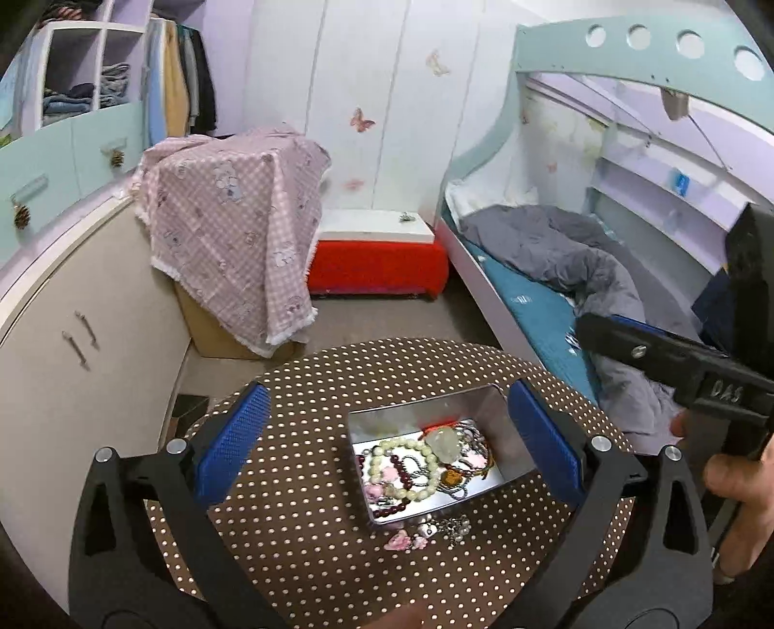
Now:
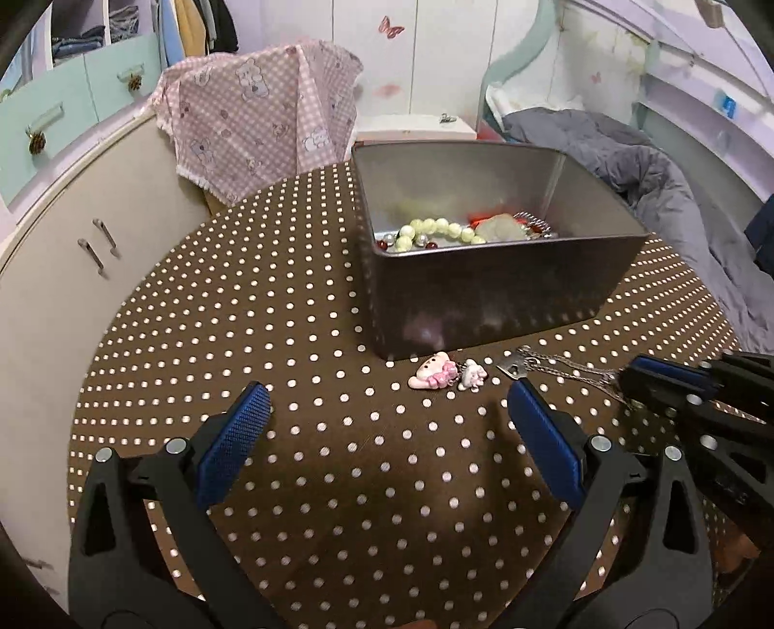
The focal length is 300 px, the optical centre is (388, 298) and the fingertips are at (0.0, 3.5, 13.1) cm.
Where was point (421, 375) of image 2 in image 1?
[391, 544]
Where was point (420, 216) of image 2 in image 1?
[387, 432]
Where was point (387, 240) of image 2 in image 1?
[365, 455]
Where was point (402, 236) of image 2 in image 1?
[376, 456]
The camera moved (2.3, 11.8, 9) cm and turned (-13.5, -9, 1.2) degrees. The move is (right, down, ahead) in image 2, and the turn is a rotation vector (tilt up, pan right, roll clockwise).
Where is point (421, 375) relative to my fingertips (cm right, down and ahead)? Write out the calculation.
In image 1: (391, 544)
Lens distortion: too large to triangulate
Depth ≈ 13.1 cm
Right of the camera = (x − centre x) × depth / focal length = (421 − 388) × 13.1 / 300 = 1.4 cm
Down from the camera = (y − centre y) × depth / focal length = (375 − 298) × 13.1 / 300 = 3.4 cm
Offset = (right, down, depth) − fingertips = (1.4, 3.4, 13.1) − (0.0, 3.5, 13.1) = (1.4, -0.1, 0.0) cm
Would closing now pinch that exact spot? yes
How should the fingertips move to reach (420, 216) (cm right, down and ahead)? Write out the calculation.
In image 1: (387, 432)
Lens distortion: too large to triangulate
Depth ≈ 19.2 cm
Right of the camera ≈ 2.1 cm
Down from the camera ≈ -5.5 cm
Offset = (right, down, depth) − fingertips = (2.1, -5.5, 19.2) − (0.0, 3.5, 13.1) = (2.1, -9.0, 6.1) cm
Would closing now pinch that exact spot? no
